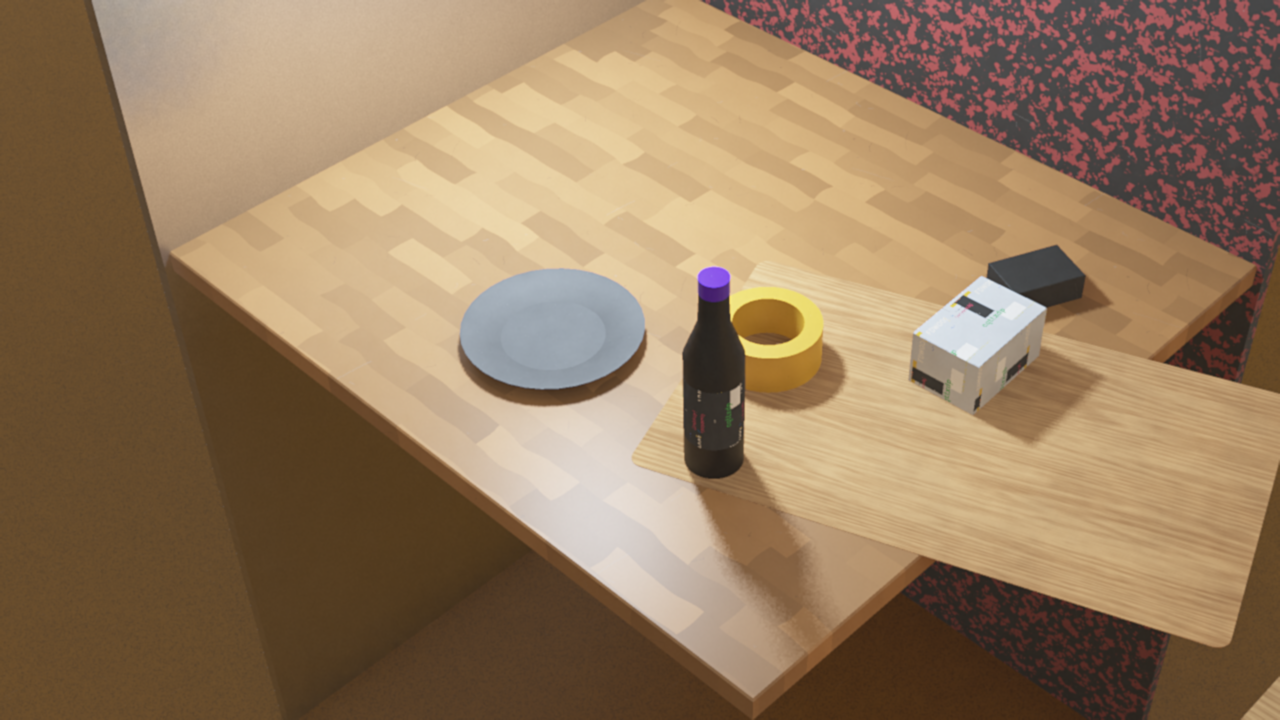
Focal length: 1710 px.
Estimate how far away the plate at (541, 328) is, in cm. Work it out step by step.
True size ≈ 19.8 cm
Edges: (460, 328), (644, 328)
Size in the image = 644 − 460 = 184 px
Distance = focal length × true size / size in the image = 1710 × 19.8 / 184 = 184.0 cm
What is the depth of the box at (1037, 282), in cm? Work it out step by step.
True size ≈ 6.4 cm
Edges: (1029, 252), (1044, 306)
Size in the image = √((1044 − 1029)² + (306 − 252)²) = 56 px
Distance = focal length × true size / size in the image = 1710 × 6.4 / 56 = 195.4 cm
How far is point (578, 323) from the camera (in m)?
1.85
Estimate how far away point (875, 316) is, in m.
1.85
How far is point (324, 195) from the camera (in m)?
2.05
